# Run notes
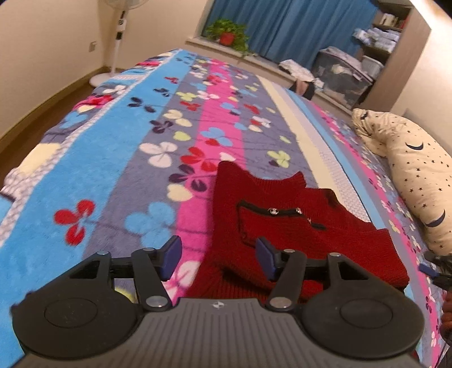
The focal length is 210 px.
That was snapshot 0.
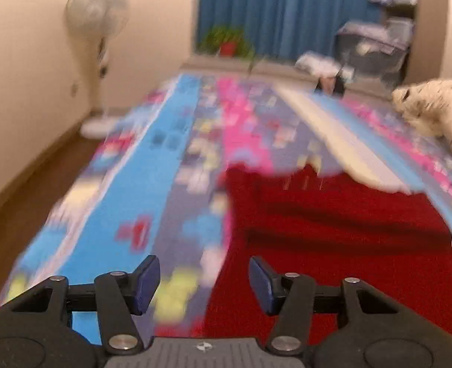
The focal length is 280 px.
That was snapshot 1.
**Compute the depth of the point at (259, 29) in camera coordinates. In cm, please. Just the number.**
231.1

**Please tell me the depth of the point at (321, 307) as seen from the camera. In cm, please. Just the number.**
9.0

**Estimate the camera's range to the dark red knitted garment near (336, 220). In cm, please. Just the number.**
44.6

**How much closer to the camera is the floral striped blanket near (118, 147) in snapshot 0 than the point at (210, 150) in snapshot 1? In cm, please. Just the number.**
34.3

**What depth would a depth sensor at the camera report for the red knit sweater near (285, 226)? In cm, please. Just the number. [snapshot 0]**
27.3

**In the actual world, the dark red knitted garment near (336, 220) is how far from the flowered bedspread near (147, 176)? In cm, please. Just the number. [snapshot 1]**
36.1

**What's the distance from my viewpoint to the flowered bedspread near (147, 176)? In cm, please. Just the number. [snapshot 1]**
52.1

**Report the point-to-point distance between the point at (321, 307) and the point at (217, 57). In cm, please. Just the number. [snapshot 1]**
225.0

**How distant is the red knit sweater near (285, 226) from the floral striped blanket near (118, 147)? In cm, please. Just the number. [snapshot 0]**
29.3

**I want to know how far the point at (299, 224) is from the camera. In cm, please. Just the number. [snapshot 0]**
27.3

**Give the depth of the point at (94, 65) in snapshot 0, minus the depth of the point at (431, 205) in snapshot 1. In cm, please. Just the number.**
85.8

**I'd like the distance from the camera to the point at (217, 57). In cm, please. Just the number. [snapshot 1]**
207.0

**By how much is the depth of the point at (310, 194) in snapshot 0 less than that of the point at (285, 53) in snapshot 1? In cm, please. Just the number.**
201.0

